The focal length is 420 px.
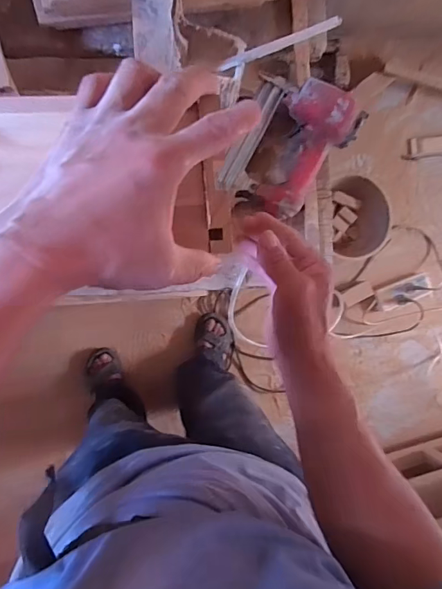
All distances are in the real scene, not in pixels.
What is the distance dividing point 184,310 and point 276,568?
112.4cm

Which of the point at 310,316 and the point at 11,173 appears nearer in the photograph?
the point at 11,173

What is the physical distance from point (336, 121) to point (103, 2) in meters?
0.364

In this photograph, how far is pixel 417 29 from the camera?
1438 millimetres

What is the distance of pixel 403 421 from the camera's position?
5.048ft

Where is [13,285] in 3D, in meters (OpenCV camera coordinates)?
(-0.105, -0.004, 0.213)

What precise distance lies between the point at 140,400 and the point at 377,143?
118.7cm

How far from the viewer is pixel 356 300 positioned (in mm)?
1468

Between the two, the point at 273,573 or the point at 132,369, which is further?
the point at 132,369

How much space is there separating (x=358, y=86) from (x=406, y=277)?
2.169 feet

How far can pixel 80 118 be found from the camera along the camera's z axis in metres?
0.254

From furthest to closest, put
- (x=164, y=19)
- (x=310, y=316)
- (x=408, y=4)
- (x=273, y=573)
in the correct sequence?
(x=408, y=4) > (x=164, y=19) > (x=310, y=316) > (x=273, y=573)

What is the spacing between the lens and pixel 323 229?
0.703 meters

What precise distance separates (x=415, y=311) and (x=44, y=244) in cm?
144.6

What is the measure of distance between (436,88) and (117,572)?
168.5cm

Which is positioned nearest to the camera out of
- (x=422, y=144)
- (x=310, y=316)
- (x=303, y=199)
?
(x=310, y=316)

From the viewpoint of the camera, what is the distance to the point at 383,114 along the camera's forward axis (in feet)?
4.813

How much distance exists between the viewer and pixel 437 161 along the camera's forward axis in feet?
4.967

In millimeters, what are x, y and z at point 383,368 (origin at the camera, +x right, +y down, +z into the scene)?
(583, 266, 1515)

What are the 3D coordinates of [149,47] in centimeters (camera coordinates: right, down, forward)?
(-9.4, -32.3, 55.9)

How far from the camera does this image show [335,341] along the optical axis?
4.790 feet

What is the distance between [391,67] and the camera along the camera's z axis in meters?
1.398

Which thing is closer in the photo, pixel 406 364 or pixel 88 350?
pixel 88 350
